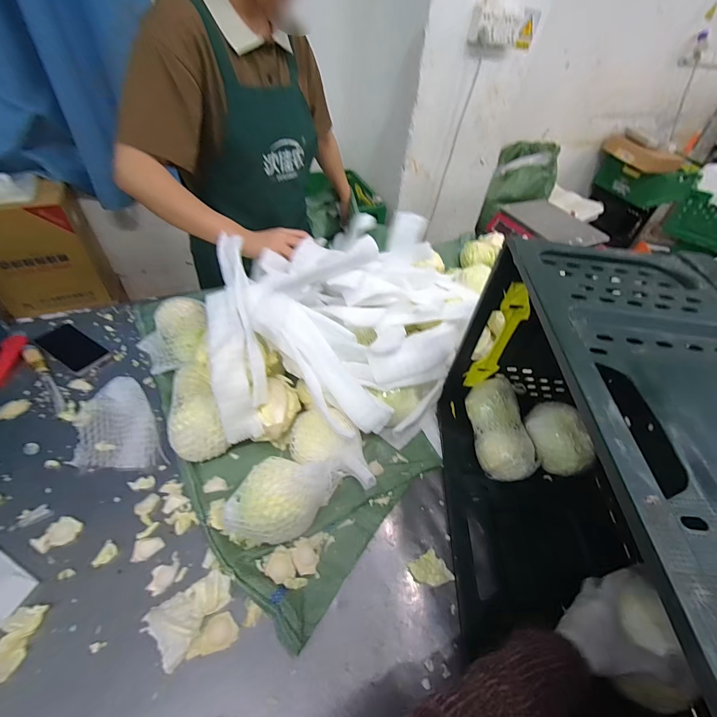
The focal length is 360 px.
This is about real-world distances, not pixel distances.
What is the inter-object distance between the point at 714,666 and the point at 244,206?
36.43 inches

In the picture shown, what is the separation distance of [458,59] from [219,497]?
1.401 metres

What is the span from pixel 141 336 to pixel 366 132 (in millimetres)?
1179

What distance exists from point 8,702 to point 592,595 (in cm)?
69.9

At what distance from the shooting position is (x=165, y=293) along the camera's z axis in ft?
5.585

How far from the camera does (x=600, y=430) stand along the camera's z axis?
274mm

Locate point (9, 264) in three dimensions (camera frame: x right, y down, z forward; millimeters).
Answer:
(-1128, -305, 1166)

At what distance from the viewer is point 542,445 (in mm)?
631

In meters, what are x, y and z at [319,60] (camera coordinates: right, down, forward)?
(-0.144, -1.096, 1.309)

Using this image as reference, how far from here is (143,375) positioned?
2.410ft

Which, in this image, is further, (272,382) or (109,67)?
(109,67)

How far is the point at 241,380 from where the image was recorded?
1.914 feet

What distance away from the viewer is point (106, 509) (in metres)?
0.560

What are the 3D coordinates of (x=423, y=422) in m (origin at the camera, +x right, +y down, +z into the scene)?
(0.128, 0.127, 0.712)

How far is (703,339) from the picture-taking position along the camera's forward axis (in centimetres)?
37.1

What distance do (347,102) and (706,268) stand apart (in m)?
1.370

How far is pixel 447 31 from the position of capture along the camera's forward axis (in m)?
1.070

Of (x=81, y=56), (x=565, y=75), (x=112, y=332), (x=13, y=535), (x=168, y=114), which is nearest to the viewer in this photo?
(x=13, y=535)

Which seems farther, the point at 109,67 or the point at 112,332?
the point at 109,67

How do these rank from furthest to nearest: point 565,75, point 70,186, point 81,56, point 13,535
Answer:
point 565,75
point 70,186
point 81,56
point 13,535

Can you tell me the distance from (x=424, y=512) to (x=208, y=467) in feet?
1.242

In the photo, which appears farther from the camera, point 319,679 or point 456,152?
point 456,152

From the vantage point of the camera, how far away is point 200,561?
1.723 ft
